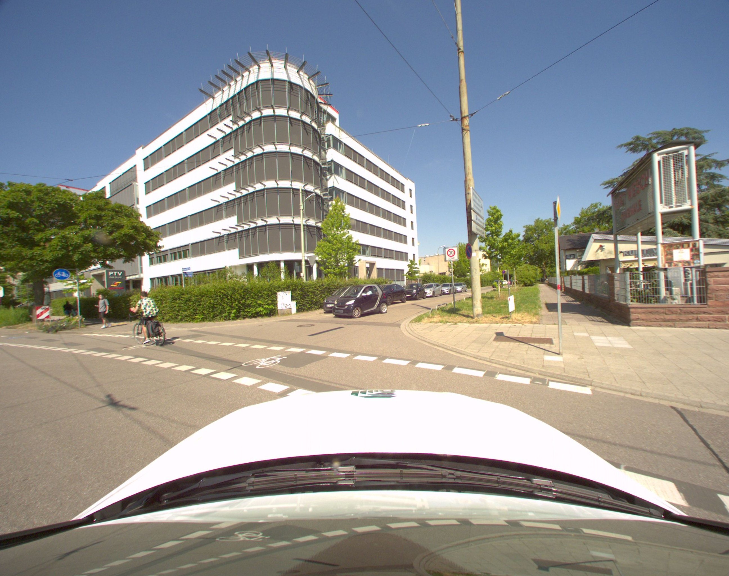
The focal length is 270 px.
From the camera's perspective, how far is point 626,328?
6621mm

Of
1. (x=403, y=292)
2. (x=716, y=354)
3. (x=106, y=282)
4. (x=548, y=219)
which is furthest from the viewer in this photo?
(x=548, y=219)

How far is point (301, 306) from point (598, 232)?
2213cm

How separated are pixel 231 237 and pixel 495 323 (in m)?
24.9

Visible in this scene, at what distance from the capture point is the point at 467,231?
9.76m

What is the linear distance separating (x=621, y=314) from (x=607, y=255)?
1619 cm

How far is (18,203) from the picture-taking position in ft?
46.9

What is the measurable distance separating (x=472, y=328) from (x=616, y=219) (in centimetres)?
794

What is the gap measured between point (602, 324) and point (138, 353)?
11.9m

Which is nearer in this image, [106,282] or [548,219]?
[106,282]

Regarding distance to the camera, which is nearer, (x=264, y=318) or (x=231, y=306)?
(x=264, y=318)

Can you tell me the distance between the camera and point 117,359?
6384mm

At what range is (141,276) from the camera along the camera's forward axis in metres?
36.7

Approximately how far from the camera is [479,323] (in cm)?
851

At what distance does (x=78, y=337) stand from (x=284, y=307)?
8238 mm

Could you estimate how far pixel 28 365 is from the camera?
6.07m

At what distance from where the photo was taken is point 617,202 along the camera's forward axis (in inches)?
400

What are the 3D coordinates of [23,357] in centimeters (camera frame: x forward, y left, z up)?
(707, 897, -182)

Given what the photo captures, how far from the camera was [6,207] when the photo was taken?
47.0ft

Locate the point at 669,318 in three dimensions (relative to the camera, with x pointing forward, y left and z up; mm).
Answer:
(6753, -7431, -786)

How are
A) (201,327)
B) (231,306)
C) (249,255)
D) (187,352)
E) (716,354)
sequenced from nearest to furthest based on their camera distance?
(716,354)
(187,352)
(201,327)
(231,306)
(249,255)

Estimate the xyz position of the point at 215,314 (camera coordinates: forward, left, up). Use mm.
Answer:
(14487, 8185, -1458)

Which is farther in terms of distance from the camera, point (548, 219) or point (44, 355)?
point (548, 219)
